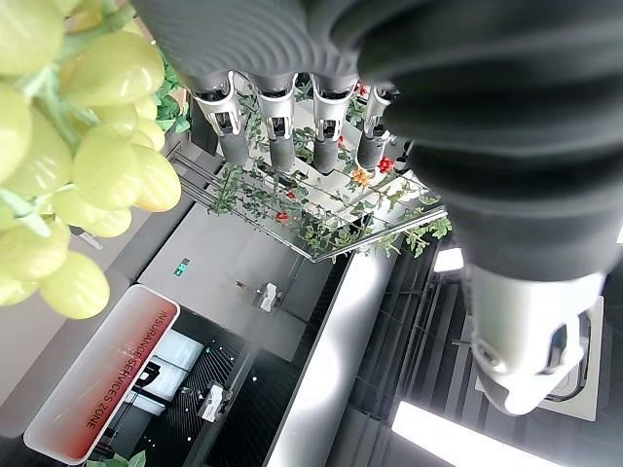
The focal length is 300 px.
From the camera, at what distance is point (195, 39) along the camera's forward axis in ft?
0.221

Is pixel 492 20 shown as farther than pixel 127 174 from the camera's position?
No

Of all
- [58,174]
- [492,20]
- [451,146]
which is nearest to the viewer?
[492,20]

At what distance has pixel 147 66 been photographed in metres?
0.103

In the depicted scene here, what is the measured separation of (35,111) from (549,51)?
12.8cm

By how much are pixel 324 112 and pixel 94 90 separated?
0.093m

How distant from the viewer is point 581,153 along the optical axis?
71mm

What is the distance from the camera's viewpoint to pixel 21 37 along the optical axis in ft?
0.246

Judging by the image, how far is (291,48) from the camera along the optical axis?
0.222ft

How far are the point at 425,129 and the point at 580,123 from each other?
0.031 metres

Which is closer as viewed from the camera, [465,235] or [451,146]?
[451,146]

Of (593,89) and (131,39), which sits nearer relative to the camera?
(593,89)

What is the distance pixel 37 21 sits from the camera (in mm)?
76

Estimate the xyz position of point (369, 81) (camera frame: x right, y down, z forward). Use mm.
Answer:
(12, -39, 70)

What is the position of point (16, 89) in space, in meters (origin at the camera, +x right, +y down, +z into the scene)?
(-0.083, -0.044, 0.082)

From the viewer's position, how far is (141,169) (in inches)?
4.41

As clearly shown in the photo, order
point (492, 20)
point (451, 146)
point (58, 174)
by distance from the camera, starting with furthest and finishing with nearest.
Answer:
point (58, 174) > point (451, 146) > point (492, 20)

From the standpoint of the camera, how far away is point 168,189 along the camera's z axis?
12.2cm

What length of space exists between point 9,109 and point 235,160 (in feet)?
0.374

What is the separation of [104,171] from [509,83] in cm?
11.2

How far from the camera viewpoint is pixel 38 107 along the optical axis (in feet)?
0.300

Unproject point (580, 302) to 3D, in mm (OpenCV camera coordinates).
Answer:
(105, 20, 122)
